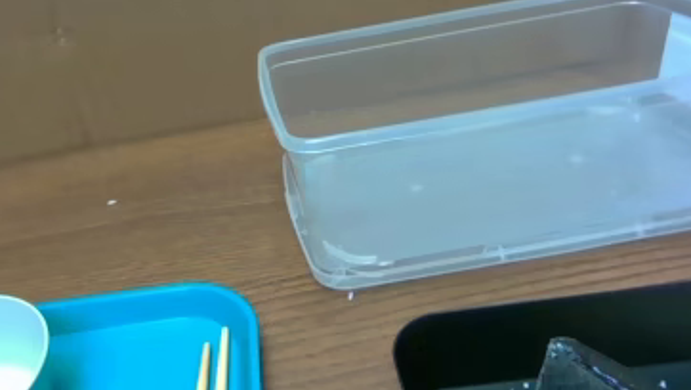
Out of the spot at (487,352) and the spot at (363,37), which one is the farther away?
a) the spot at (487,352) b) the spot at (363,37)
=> b) the spot at (363,37)
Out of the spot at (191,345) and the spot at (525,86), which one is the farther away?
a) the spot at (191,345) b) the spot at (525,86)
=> b) the spot at (525,86)
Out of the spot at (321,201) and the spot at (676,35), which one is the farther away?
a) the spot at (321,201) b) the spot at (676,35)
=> b) the spot at (676,35)
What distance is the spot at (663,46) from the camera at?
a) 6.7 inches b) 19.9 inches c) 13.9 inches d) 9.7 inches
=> b) 19.9 inches
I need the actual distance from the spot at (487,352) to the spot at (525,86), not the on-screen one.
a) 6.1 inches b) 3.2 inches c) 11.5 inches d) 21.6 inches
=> c) 11.5 inches
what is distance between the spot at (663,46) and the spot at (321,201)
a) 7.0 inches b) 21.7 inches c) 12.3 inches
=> c) 12.3 inches
